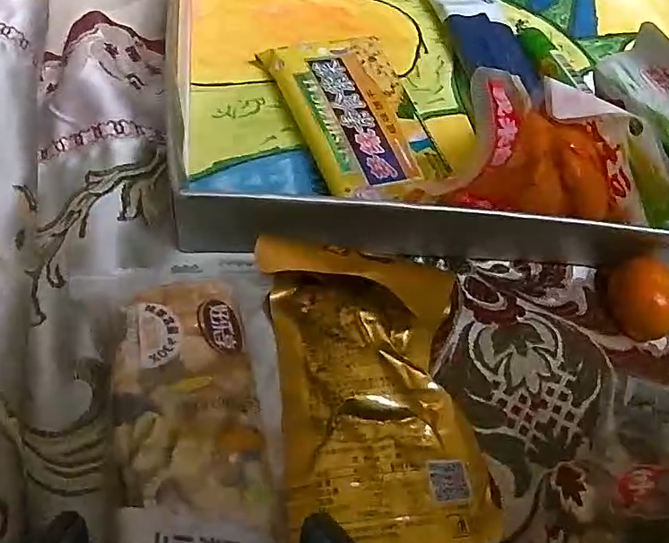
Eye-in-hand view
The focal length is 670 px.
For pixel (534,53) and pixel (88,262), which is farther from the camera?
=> pixel (534,53)
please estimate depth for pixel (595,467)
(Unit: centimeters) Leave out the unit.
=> 20.0
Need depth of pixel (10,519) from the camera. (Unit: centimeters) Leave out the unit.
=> 12.5
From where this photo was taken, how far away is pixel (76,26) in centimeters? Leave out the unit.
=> 28.2
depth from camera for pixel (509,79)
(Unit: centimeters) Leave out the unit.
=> 20.8
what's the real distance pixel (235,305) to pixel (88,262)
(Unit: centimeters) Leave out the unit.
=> 6.7
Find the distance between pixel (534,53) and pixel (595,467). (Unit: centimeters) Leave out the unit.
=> 21.2
